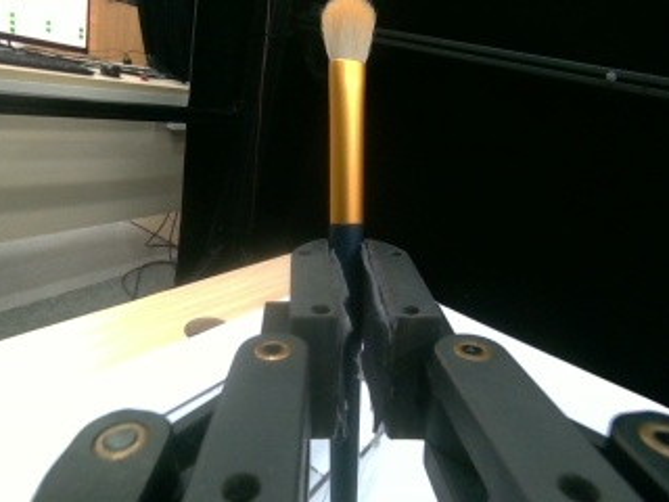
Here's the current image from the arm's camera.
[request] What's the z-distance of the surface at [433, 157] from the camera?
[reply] about 121.5 centimeters
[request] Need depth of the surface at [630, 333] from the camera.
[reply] about 106.1 centimeters
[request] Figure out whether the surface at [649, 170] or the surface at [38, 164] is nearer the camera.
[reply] the surface at [649, 170]
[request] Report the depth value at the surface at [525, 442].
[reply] about 5.4 centimeters
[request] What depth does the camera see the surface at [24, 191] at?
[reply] about 127.6 centimeters
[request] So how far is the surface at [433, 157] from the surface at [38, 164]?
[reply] about 114.7 centimeters
